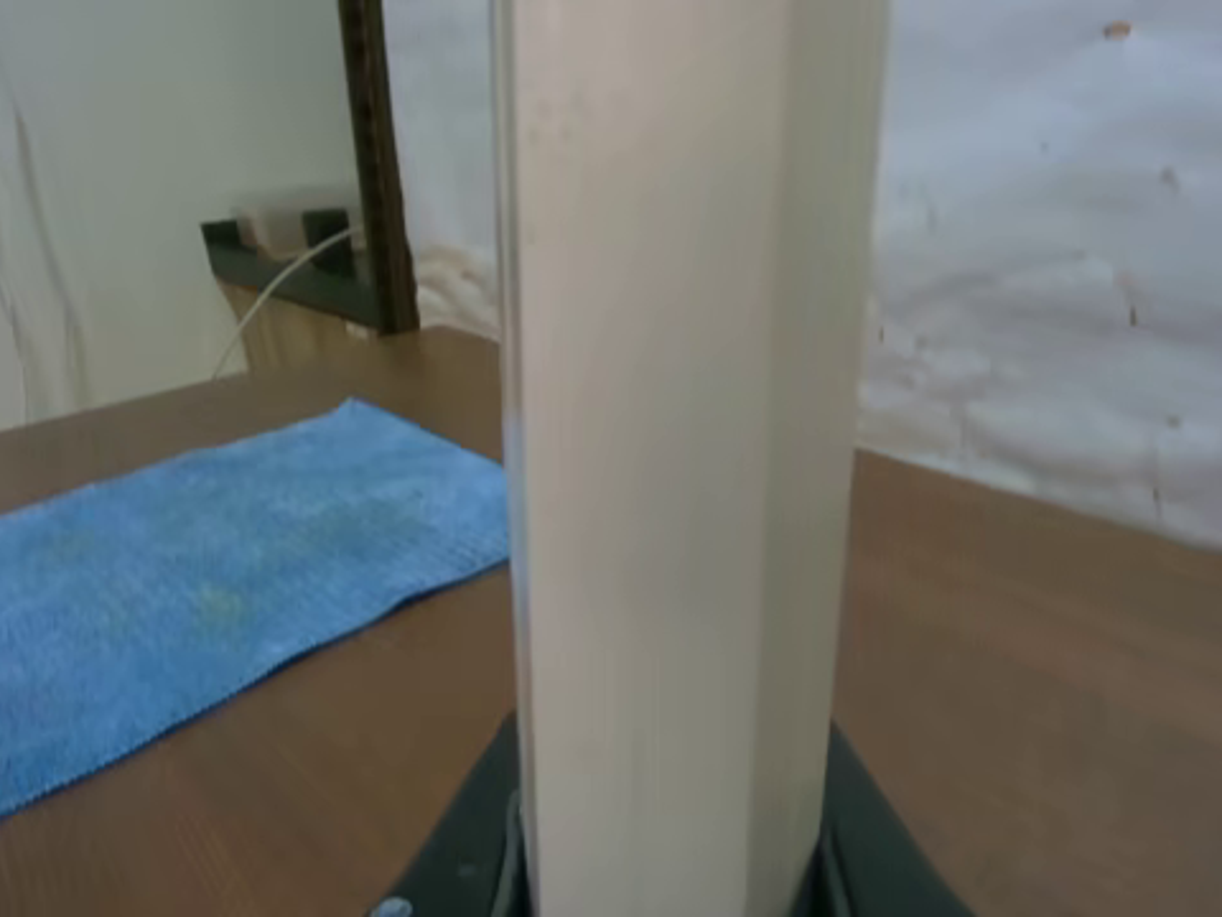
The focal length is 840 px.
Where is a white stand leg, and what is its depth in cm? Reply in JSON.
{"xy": [691, 123], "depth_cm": 4.6}
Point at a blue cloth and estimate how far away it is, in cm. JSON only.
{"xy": [113, 602], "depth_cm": 42.3}
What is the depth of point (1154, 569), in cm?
41.0
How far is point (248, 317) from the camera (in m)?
1.354
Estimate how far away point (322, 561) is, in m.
0.450
